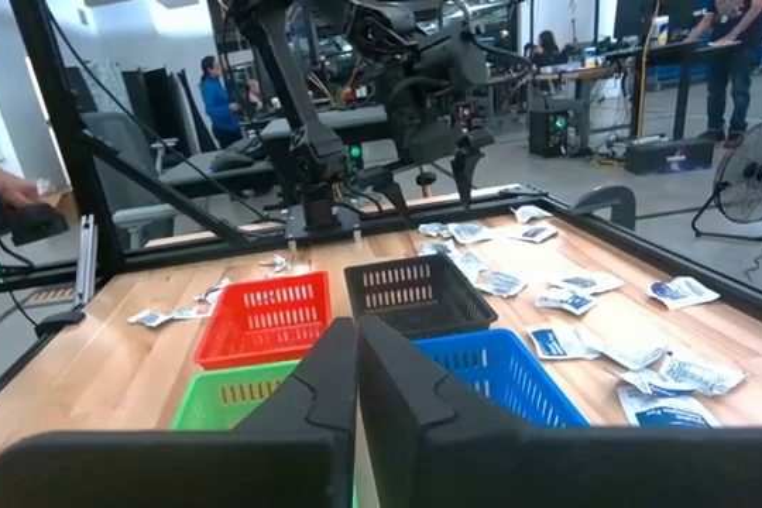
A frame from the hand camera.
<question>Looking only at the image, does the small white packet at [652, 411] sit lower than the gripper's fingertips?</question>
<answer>Yes.</answer>
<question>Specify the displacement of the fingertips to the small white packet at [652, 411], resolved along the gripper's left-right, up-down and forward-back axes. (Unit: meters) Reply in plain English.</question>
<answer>0.219 meters to the right, 0.153 meters down and 0.158 meters forward, gripper frame.</answer>
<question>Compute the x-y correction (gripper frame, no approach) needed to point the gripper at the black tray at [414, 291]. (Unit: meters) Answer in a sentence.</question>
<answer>The alignment correction needed for the black tray at [414, 291] in gripper coordinates is 0.094 meters to the right and 0.156 meters down.</answer>
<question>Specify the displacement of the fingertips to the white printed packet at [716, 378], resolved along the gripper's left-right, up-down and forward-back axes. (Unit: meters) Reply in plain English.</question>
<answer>0.281 meters to the right, 0.145 meters down and 0.184 meters forward, gripper frame.</answer>
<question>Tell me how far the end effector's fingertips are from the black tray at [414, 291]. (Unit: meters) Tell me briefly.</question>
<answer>Around 0.402 meters, I'd say.</answer>
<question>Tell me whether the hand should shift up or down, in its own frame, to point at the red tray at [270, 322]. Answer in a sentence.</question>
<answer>To aim directly at the red tray at [270, 322], the end effector must shift, in its own frame, down.</answer>
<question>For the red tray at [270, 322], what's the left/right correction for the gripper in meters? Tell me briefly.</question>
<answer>Best guess: 0.063 meters to the left.</answer>
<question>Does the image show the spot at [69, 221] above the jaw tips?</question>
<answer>Yes.</answer>
